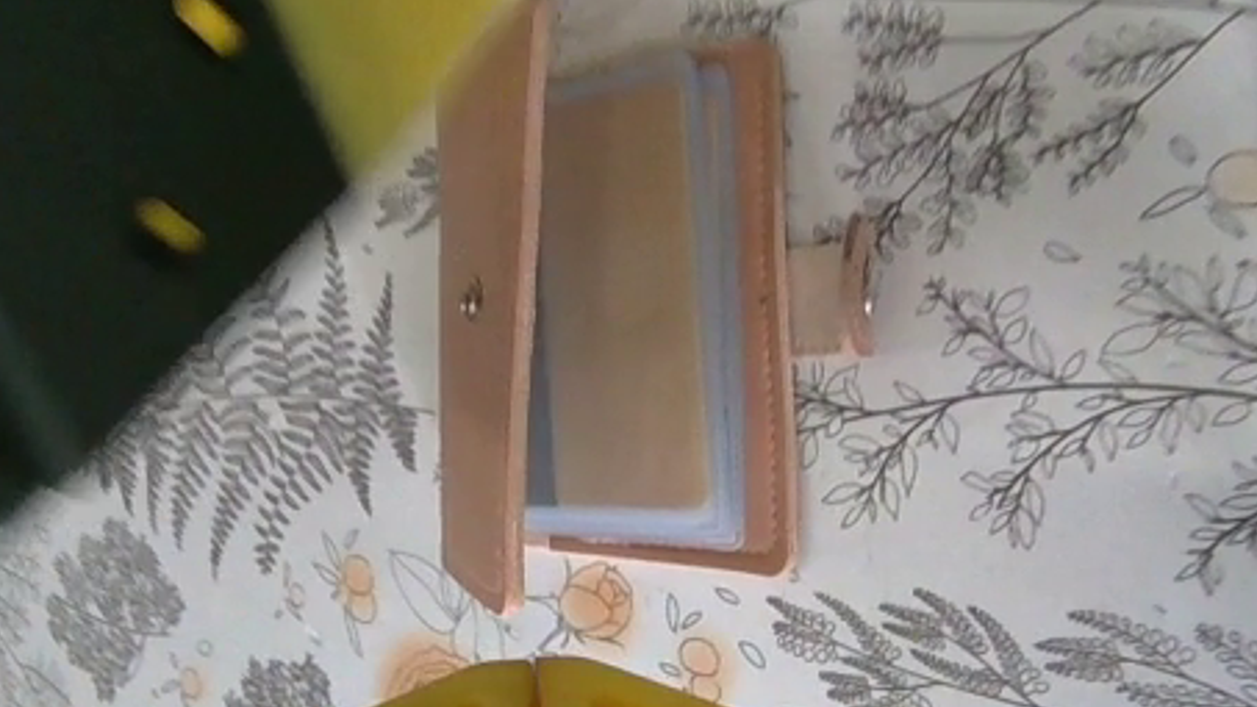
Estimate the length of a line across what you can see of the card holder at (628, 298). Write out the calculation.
Actual size ≈ 10.5 cm
Opposite edges: (656, 51), (656, 558)
Size in the image = 558 - 51 = 507 px
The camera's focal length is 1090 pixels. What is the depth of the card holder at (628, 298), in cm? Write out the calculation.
Distance = focal length * actual size / size in the image = 1090 * 10.5 / 507 = 22.6 cm
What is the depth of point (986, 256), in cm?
18.9
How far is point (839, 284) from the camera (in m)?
0.20
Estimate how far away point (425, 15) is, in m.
0.10
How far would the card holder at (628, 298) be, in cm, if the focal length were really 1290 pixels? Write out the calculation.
Distance = focal length * actual size / size in the image = 1290 * 10.5 / 507 = 26.7 cm
